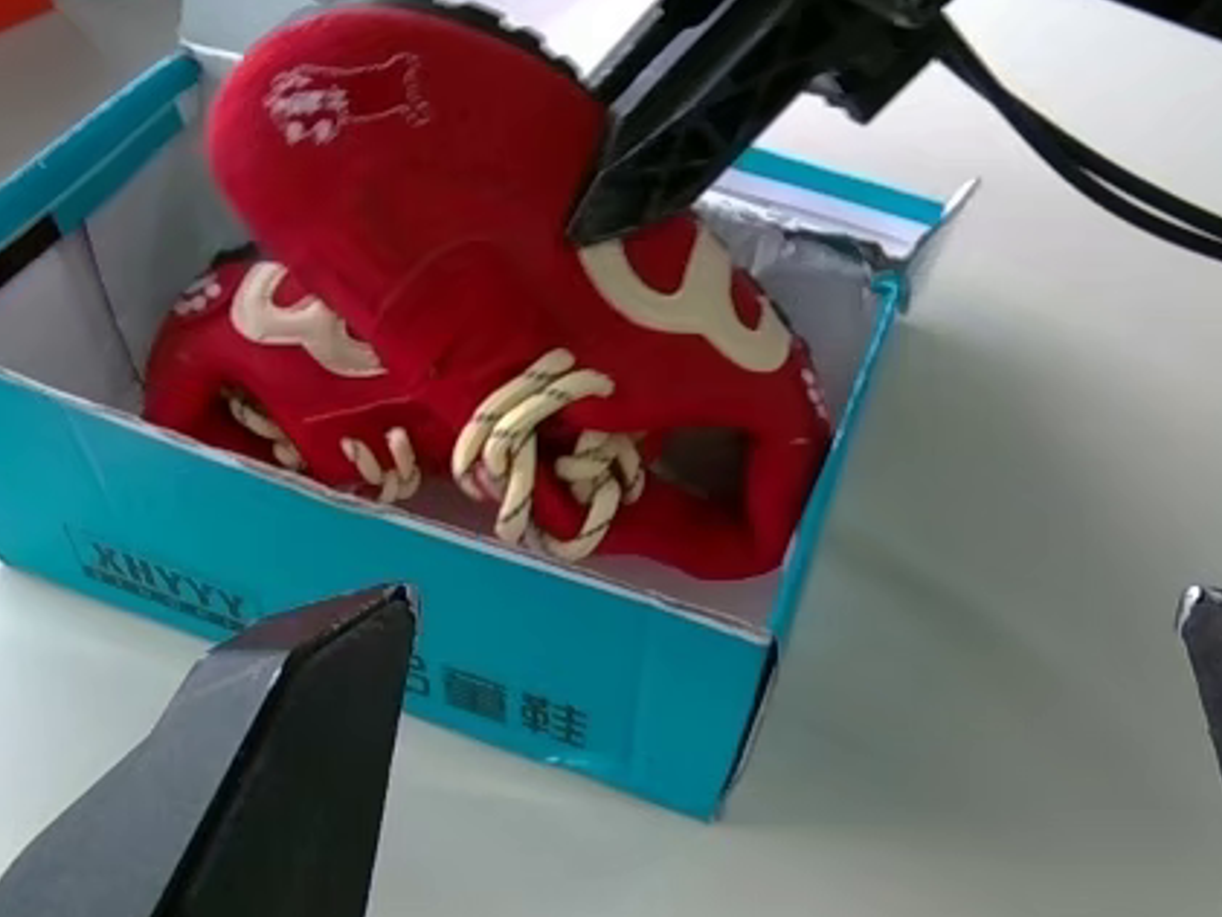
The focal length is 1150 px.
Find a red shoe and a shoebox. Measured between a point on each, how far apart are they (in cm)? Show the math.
Red shoe: at (402, 146), depth ≈ 24.5 cm
Shoebox: at (622, 668), depth ≈ 24.3 cm
Gap in the image plane ≈ 12.2 cm
Depth gap = 24.5 - 24.3 = 0.2 cm
Total distance = √(gap in the image plane² + depth gap²) = √(12.2² + 0.2²) = 12.2 cm
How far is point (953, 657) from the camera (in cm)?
32.4
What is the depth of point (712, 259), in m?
0.284
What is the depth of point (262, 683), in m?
0.075
